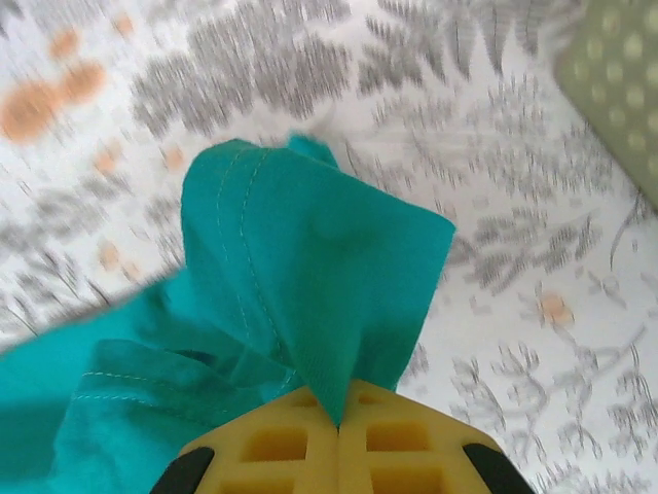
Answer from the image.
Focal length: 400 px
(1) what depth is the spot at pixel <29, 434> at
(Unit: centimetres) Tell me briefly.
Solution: Approximately 20.0 centimetres.
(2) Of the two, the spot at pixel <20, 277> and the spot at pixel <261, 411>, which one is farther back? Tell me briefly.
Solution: Looks like the spot at pixel <20, 277>.
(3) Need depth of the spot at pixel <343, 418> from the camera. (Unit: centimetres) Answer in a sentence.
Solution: It's about 7.2 centimetres away.
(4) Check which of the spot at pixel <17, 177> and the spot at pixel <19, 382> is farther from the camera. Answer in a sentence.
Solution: The spot at pixel <17, 177> is farther.
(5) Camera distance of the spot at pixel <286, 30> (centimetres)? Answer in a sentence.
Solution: That's 25.8 centimetres.
